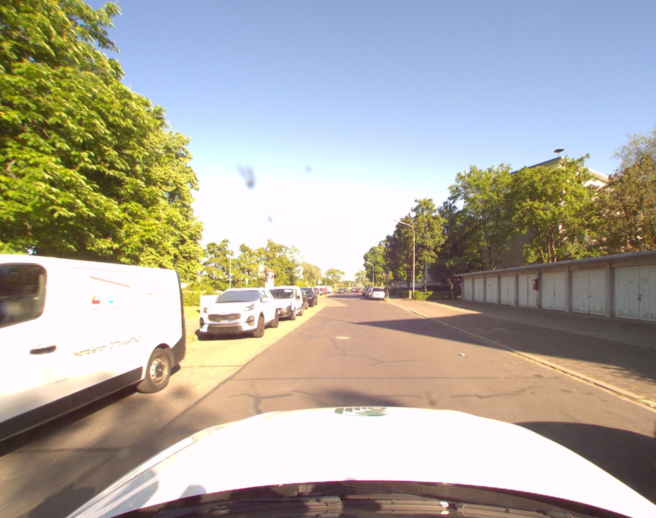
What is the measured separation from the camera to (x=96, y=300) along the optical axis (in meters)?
4.04

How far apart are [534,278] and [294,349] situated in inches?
748

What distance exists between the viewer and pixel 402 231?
1467 inches

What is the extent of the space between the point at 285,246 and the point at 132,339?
61.9 meters

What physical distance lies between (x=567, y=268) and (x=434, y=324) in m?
9.55

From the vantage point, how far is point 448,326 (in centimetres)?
1285

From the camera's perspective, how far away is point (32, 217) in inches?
302

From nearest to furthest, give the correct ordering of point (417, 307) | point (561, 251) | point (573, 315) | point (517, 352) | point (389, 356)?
1. point (389, 356)
2. point (517, 352)
3. point (573, 315)
4. point (417, 307)
5. point (561, 251)

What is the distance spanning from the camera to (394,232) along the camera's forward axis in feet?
127

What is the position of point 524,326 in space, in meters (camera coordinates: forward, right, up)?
(11.32, 7.44, -2.51)

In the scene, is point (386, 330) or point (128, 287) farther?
point (386, 330)

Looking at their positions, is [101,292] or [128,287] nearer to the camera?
[101,292]

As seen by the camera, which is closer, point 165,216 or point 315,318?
point 165,216

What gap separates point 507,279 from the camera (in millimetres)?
23973

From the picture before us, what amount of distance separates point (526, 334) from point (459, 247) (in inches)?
1440

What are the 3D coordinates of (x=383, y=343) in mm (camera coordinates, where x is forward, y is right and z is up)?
(8512, 1551, -2284)

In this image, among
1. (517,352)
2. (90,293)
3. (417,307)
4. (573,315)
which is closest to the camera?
(90,293)

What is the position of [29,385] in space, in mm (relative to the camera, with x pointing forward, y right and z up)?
(3139, -2735, -1166)

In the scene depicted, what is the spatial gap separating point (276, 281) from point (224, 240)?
11.2m

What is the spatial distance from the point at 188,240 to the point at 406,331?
20.5 m

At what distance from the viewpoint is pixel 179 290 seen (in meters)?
5.83

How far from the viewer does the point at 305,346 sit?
27.2ft

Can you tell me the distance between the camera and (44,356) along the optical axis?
3.30m
